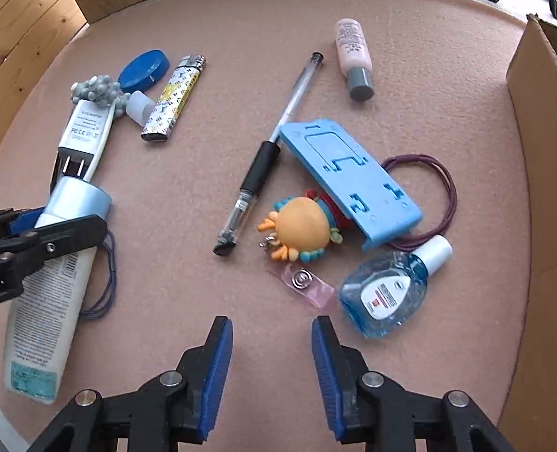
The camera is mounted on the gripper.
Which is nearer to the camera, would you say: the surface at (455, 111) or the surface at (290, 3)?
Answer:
surface at (455, 111)
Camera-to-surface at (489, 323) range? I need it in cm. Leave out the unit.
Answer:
10.8
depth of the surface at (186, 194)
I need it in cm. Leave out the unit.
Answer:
16.5
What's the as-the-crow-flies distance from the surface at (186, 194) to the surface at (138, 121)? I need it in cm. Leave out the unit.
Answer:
7.9
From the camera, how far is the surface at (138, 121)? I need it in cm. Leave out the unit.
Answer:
18.6
